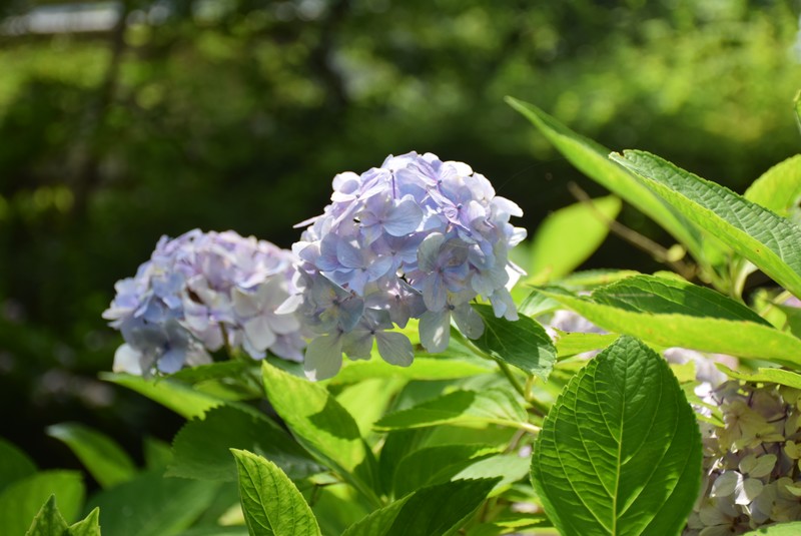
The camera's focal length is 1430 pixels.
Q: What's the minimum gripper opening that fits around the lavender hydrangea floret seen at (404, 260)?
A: Best guess: 131 mm.
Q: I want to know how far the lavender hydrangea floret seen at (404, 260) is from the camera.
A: 796 mm from the camera.
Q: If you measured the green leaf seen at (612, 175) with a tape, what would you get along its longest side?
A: close to 168 mm
